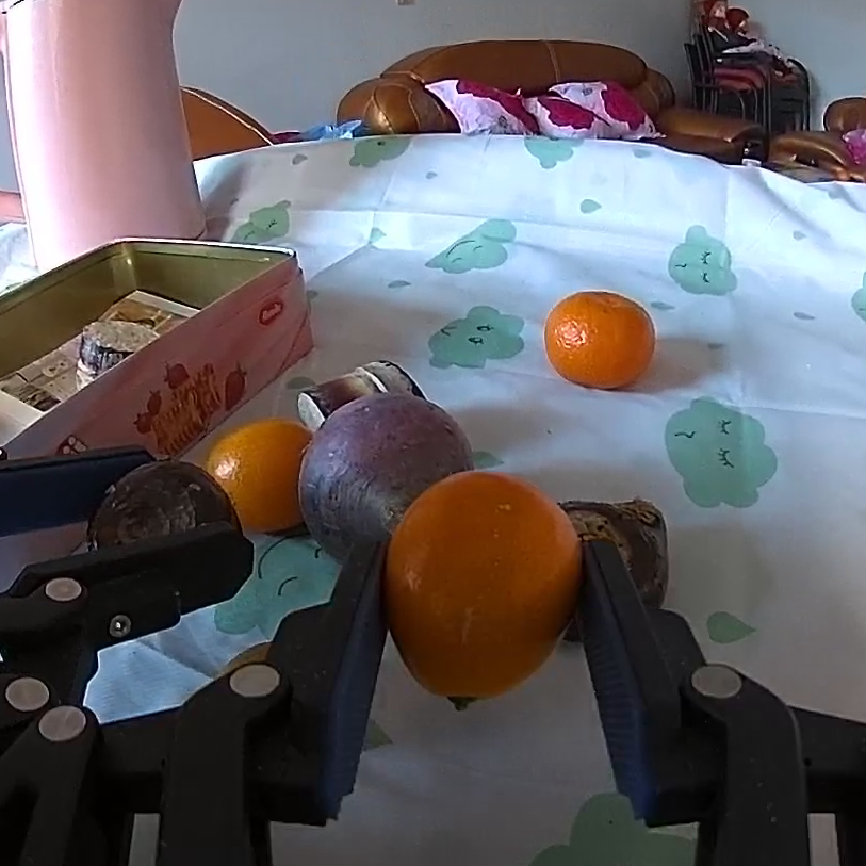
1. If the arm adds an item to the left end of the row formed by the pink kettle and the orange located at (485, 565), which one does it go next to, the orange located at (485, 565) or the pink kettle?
the pink kettle
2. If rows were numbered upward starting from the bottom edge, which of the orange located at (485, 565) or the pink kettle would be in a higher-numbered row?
the pink kettle
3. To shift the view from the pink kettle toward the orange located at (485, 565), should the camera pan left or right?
right
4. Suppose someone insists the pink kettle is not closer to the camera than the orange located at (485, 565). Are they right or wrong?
right
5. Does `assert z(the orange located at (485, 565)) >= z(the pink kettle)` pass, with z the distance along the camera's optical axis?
no
